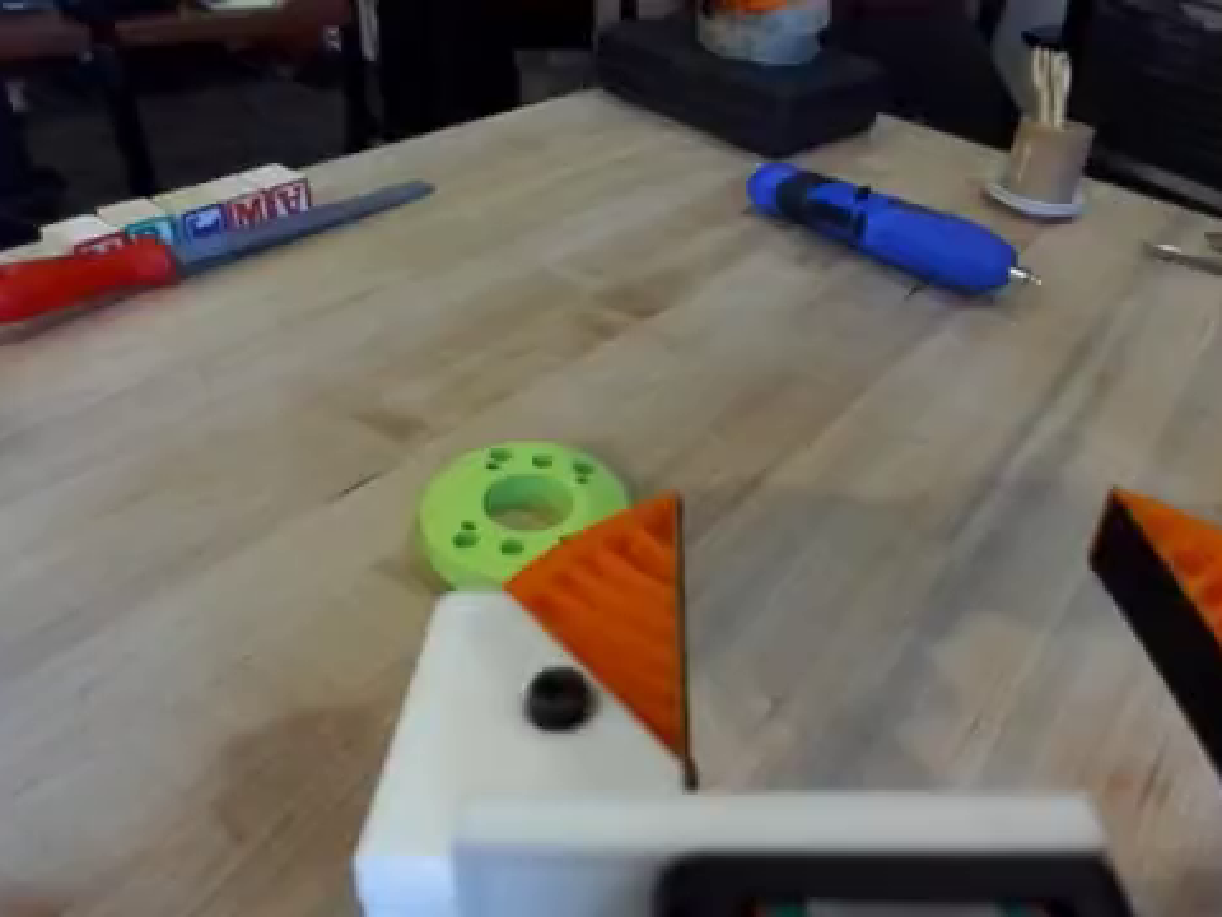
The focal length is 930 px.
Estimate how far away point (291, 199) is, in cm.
60.3
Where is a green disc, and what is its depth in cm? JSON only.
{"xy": [518, 495], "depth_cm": 41.3}
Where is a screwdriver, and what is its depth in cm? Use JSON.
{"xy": [915, 238], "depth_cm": 63.3}
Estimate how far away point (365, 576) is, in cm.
37.7
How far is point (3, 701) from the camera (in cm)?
31.6
